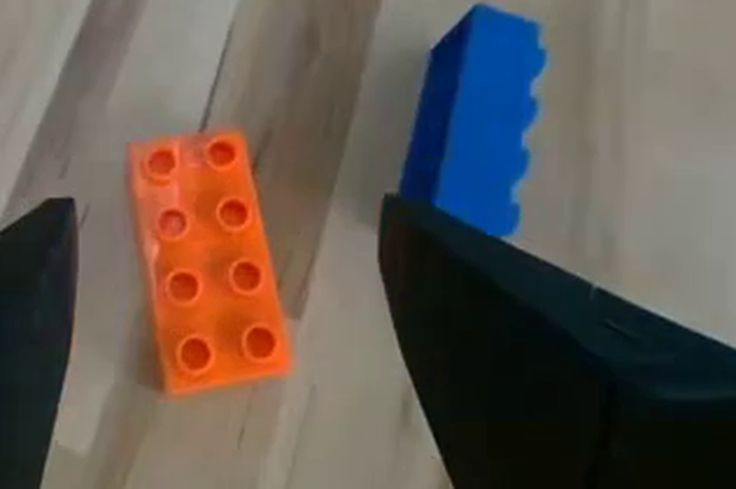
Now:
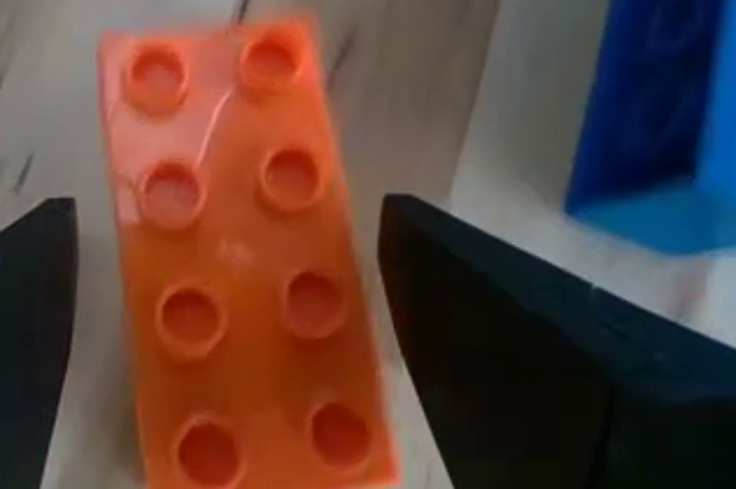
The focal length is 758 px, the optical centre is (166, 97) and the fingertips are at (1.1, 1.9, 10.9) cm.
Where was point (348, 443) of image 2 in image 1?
[264, 347]
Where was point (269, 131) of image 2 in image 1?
[221, 191]
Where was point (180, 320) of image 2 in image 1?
[177, 288]
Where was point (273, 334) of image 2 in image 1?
[226, 294]
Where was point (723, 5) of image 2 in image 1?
[449, 120]
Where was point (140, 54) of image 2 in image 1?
[151, 153]
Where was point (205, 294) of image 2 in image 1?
[190, 275]
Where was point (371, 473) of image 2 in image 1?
[276, 363]
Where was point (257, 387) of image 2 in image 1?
[218, 320]
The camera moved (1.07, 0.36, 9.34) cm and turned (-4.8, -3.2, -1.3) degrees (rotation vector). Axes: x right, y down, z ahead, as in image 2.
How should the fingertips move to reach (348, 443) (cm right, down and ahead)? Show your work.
Same point in image 1: (264, 347)
Lens distortion: small
Corrected for the turn = (264, 347) rotated by (4.8, 3.2, 1.3) degrees = (300, 283)
Shift in y = 283 - 443 = -160 px
Pixels from centre = 283 - 97 = 186 px
Depth = (focal length * move down - pixels from centre * move ahead) / shift = (758 * 0.36 - 186 * 9.34) / (-160) = (272.88 - 1737.24) / (-160) = -1464.36 / (-160) = 9.2 cm
Right of the camera = (x - centre x) * depth / focal length = (348 - 166) * 9.2 / 758 = 2.2 cm
Down from the camera = (y - centre y) * depth / focal length = (443 - 97) * 9.2 / 758 = 4.2 cm
Offset = (right, down, depth) - fingertips = (2.2, 4.2, 9.2) - (1.1, 1.9, 10.9) = (1.1, 2.3, -1.7) cm
Is that point where the fingertips would close? maybe
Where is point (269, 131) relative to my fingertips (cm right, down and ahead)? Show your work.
Same point in image 1: (221, 191)
Lens distortion: small
Corrected for the turn = (221, 191) rotated by (4.8, 3.2, 1.3) degrees = (262, 129)
Shift in x = 262 - 269 = -7 px, too small to triangulate
Depth: about 10.2 cm
Right of the camera = (x - centre x) * depth / focal length = (269 - 166) * 10.2 / 758 = 1.4 cm
Down from the camera = (y - centre y) * depth / focal length = (131 - 97) * 10.2 / 758 = 0.5 cm
Offset = (right, down, depth) - fingertips = (1.4, 0.5, 10.2) - (1.1, 1.9, 10.9) = (0.3, -1.4, -0.7) cm
Is that point where the fingertips would close? maybe
